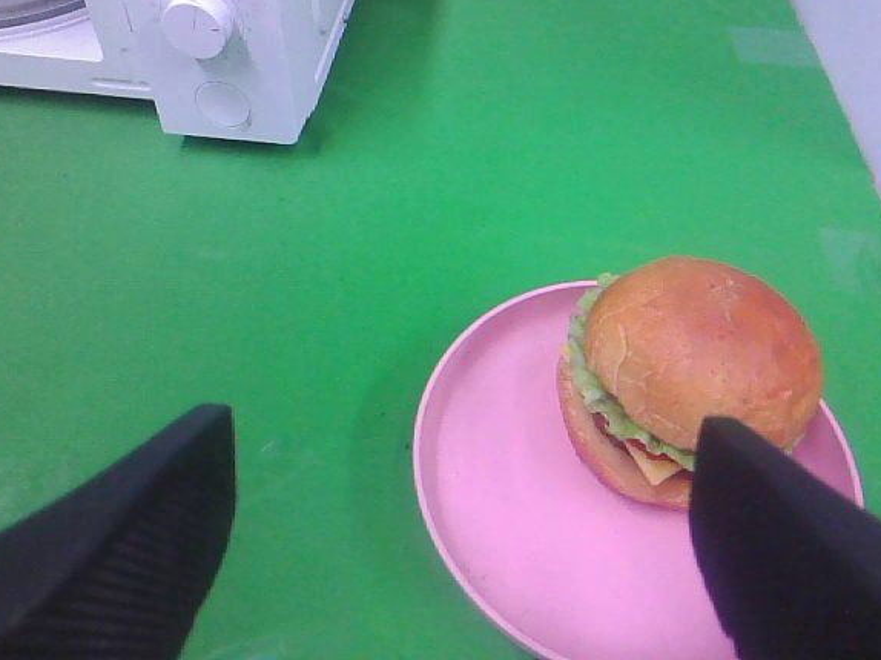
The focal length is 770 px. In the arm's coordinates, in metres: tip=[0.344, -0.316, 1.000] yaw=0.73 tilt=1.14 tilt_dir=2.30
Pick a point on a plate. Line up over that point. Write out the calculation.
Plate: pixel (505, 508)
Where the gripper would land: below the image
Gap right in the image ~ 0.021 m
Gap up in the image ~ 0.112 m
Image right, in the arm's axes = (cos(yaw), sin(yaw)) = (cos(0.73), sin(0.73)) = (0.745, 0.667)
Image up, in the arm's axes = (-sin(yaw), cos(yaw)) = (-0.667, 0.745)
Move = gap right * image right + gap up * image up = 0.021 * (0.745, 0.667) + 0.112 * (-0.667, 0.745) = (-0.059, 0.097) m
Goal = tip + move = (0.344, -0.316) + (-0.059, 0.097) = (0.285, -0.219) m
Length of the move = sqrt((-0.059)**2 + 0.097**2) = 0.114 m
Lined up before moving (within 0.02 m)? 0.114 >= 0.02, so no
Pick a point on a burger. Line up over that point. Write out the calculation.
Burger: pixel (694, 355)
Where the gripper would land: below the image
Gap right in the image ~ 0.094 m
Gap up in the image ~ 0.129 m
Image right, in the arm's axes = (cos(yaw), sin(yaw)) = (cos(0.73), sin(0.73)) = (0.745, 0.667)
Image up, in the arm's axes = (-sin(yaw), cos(yaw)) = (-0.667, 0.745)
Move = gap right * image right + gap up * image up = 0.094 * (0.745, 0.667) + 0.129 * (-0.667, 0.745) = (-0.016, 0.159) m
Goal = tip + move = (0.344, -0.316) + (-0.016, 0.159) = (0.328, -0.157) m
Length of the move = sqrt((-0.016)**2 + 0.159**2) = 0.160 m
Lined up before moving (within 0.02 m)? 0.160 >= 0.02, so no
